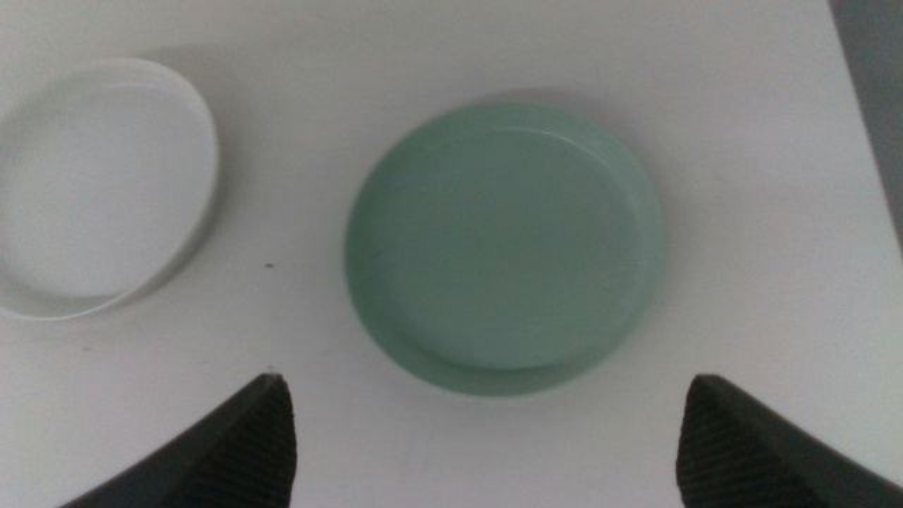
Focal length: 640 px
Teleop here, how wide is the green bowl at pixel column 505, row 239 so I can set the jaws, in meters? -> 0.187
